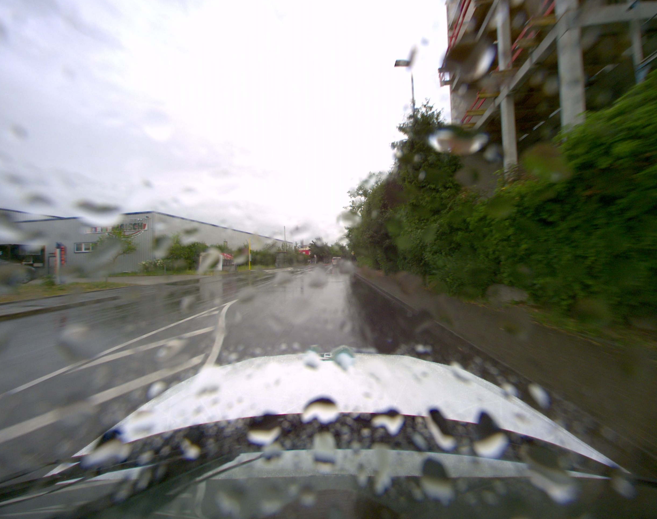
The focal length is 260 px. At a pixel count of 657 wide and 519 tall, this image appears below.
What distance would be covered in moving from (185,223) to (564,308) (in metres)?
32.5

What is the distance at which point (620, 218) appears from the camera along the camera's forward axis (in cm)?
383

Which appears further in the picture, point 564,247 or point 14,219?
point 14,219

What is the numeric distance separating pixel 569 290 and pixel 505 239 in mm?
1855

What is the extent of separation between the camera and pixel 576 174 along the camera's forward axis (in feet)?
14.1

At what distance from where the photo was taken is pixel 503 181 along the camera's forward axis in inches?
269

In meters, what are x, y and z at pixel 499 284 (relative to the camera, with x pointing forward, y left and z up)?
(7.09, -4.64, -0.67)

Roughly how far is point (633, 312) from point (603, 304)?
0.36 meters

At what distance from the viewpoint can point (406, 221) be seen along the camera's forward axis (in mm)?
11760

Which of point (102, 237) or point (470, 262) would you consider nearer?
point (470, 262)

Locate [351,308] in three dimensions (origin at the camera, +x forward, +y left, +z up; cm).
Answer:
(748, -66, -139)

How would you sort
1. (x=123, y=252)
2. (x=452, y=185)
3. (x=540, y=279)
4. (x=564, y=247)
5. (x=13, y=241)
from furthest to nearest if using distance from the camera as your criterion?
1. (x=13, y=241)
2. (x=123, y=252)
3. (x=452, y=185)
4. (x=540, y=279)
5. (x=564, y=247)

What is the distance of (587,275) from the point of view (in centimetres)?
451

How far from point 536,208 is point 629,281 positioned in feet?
6.89

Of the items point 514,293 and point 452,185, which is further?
point 452,185

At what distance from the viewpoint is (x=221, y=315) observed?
6.65 meters

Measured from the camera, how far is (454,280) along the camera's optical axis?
26.7 feet

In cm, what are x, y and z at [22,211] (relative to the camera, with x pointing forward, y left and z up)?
(3073, 3649, 561)

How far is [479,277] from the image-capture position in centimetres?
735

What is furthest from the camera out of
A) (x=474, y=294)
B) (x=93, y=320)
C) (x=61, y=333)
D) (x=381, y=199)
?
(x=93, y=320)

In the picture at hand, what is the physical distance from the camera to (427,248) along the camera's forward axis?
31.0ft

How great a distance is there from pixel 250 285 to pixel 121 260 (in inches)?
497

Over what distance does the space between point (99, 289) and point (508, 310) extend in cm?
1555
